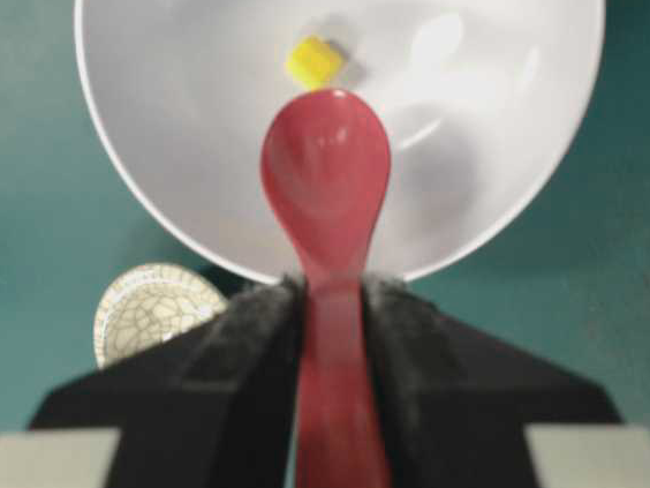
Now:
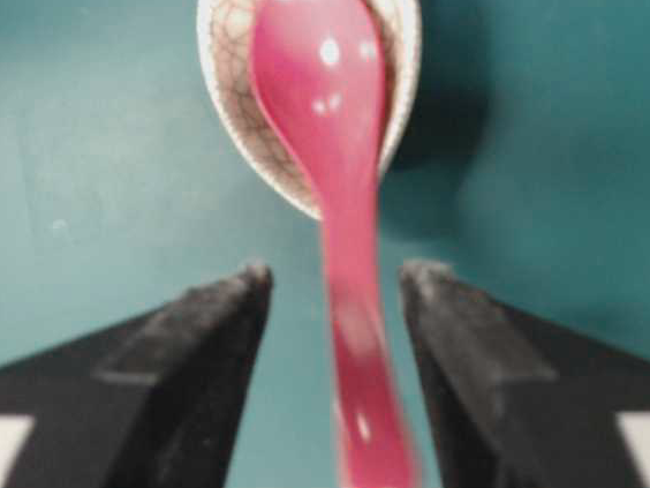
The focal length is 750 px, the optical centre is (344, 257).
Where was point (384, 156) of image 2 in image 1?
moved
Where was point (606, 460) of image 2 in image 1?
on the gripper
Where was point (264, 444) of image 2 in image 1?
out of view
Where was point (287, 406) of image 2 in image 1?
out of view
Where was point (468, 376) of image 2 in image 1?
on the gripper
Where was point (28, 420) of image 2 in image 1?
on the gripper
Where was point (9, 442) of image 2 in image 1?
on the gripper
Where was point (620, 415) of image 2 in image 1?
on the gripper
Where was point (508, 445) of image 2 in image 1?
on the gripper
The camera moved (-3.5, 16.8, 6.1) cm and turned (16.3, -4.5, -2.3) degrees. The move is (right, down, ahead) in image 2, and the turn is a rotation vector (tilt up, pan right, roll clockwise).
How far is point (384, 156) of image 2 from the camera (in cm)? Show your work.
Same point in image 1: it moved, so can't triangulate
Depth ≈ 18.7 cm
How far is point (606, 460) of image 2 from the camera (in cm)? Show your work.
Same point in image 1: it moves with the camera, so can't triangulate
Depth ≈ 7.8 cm
